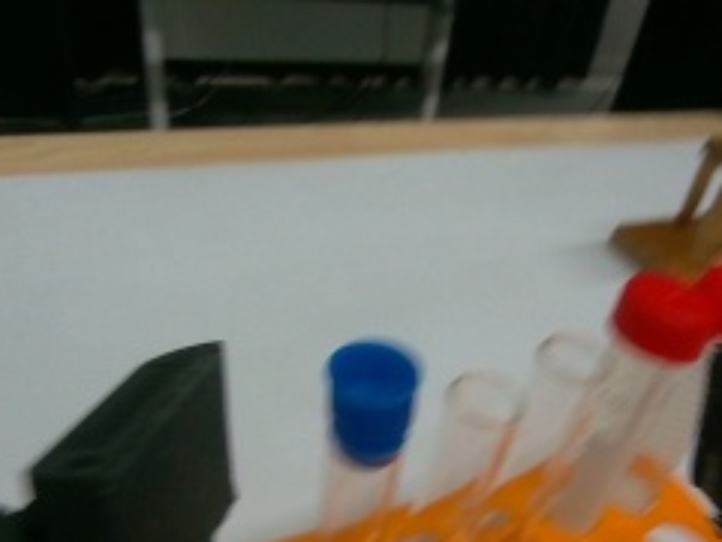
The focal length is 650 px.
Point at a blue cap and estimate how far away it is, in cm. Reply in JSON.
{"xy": [374, 371], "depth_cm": 11.4}
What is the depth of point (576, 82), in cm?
262.7
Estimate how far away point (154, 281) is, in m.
0.306
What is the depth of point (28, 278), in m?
0.294
